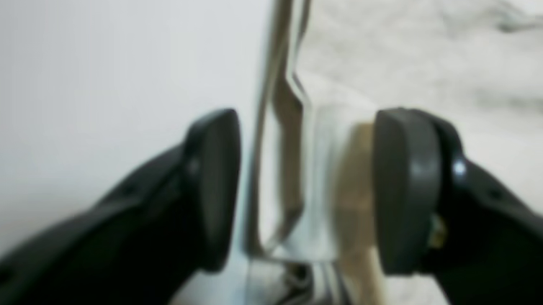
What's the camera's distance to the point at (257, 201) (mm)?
125mm.

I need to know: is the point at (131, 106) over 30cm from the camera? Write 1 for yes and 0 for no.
0

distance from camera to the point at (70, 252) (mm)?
65mm.

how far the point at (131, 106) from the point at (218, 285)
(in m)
0.070m.

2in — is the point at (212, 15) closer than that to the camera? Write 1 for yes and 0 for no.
0

